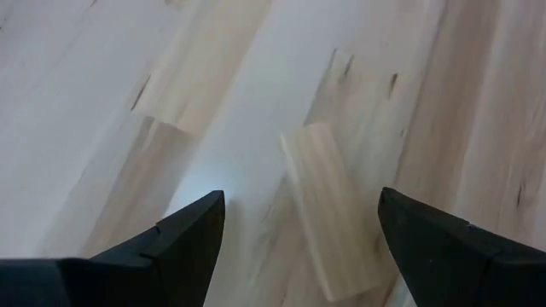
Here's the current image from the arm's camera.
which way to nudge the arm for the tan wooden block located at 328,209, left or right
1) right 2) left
1) right
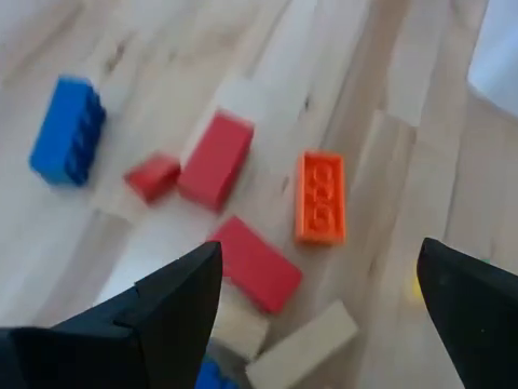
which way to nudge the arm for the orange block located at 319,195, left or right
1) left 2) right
2) right
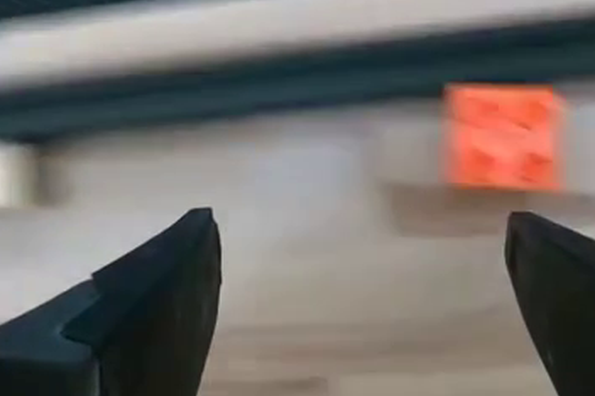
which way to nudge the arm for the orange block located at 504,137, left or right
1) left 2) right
2) right
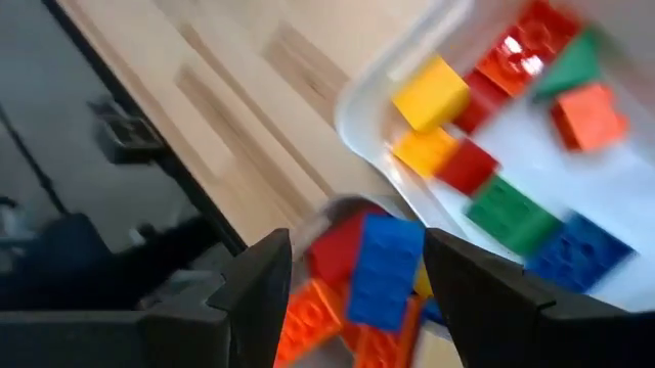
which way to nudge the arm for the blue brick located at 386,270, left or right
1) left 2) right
2) right
